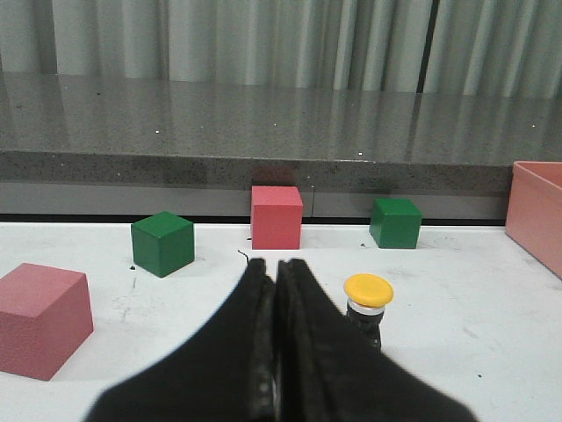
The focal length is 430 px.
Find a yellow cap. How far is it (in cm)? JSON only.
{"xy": [370, 290], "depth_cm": 32.5}
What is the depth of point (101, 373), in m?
0.329
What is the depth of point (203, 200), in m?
0.573
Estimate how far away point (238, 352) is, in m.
0.072
